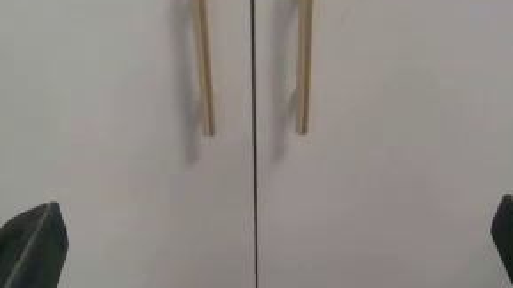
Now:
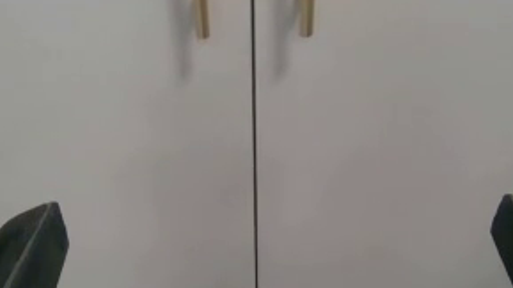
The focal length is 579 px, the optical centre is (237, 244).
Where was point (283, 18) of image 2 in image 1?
[281, 114]
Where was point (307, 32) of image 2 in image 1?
[303, 129]
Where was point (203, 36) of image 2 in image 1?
[209, 132]
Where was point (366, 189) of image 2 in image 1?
[357, 253]
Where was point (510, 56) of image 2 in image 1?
[487, 143]
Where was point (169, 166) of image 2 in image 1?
[177, 234]
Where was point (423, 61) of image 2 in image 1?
[408, 148]
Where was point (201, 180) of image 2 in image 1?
[206, 246]
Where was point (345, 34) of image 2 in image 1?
[337, 127]
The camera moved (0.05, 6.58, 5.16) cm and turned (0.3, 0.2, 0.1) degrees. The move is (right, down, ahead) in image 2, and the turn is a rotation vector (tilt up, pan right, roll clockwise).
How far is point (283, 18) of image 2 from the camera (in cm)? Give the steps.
Same point in image 1: (281, 114)
Lens distortion: small
Corrected for the turn = (281, 114) rotated by (-0.3, -0.2, -0.1) degrees = (279, 117)
Shift in y = 117 − 18 = 99 px
Pixels from centre = 117 − 244 = -127 px
Depth = (focal length × move down − pixels from centre × move ahead) / shift = (579 × 6.58 − (-127) × 5.16) / 99 = (3809.82 − (-655.32)) / 99 = 4465.14 / 99 = 45.1 cm
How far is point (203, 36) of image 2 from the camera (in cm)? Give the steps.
Same point in image 1: (209, 132)
Lens distortion: small
Corrected for the turn = (209, 132) rotated by (-0.3, -0.2, -0.1) degrees = (207, 135)
Shift in y = 135 − 36 = 99 px
Pixels from centre = 135 − 244 = -109 px
Depth = (focal length × move down − pixels from centre × move ahead) / shift = (579 × 6.58 − (-109) × 5.16) / 99 = (3809.82 − (-562.44)) / 99 = 4372.26 / 99 = 44.2 cm
